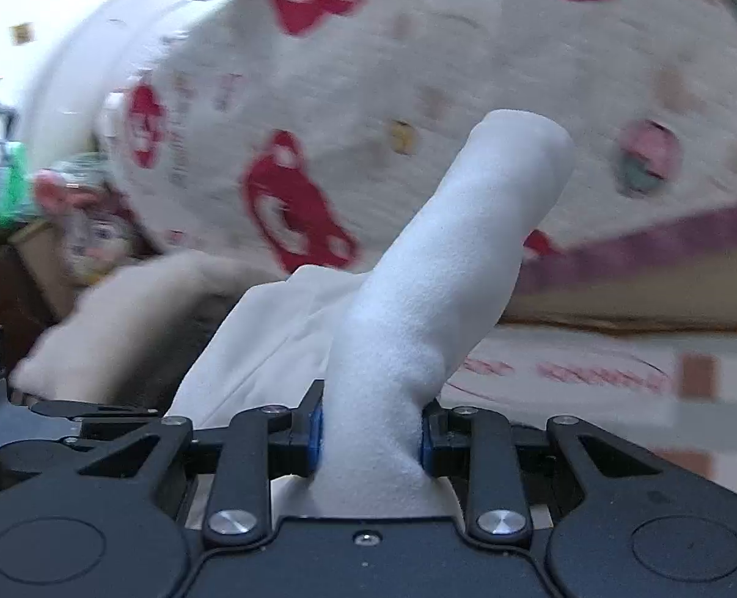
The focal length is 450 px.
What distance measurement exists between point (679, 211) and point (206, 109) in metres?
0.75

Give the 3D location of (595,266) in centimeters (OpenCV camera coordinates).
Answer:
(24.8, -3.4, 45.7)

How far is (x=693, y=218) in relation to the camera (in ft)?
1.18

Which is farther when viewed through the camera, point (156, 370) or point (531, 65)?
point (156, 370)

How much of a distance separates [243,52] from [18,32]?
1.11 meters

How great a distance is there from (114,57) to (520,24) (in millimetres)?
1431

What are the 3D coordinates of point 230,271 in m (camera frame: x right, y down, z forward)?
(-0.182, -0.036, 0.588)

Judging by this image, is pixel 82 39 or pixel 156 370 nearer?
pixel 156 370

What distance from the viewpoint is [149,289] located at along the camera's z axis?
0.49 meters

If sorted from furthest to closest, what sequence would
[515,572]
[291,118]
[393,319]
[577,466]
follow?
[291,118]
[393,319]
[577,466]
[515,572]

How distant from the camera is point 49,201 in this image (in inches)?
34.82

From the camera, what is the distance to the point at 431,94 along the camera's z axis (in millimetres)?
483

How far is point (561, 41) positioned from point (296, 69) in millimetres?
367

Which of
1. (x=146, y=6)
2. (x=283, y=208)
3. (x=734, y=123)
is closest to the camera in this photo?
(x=734, y=123)

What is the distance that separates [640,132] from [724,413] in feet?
0.91

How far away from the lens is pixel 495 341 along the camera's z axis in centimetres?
54.8

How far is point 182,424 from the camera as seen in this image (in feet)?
0.29

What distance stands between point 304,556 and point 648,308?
0.51 m

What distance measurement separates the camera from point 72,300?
101.6cm

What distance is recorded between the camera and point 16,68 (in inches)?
39.51

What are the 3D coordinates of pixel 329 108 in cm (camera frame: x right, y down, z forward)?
(-5.2, -25.4, 57.4)

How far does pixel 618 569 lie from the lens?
0.144ft

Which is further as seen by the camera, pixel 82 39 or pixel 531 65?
pixel 82 39
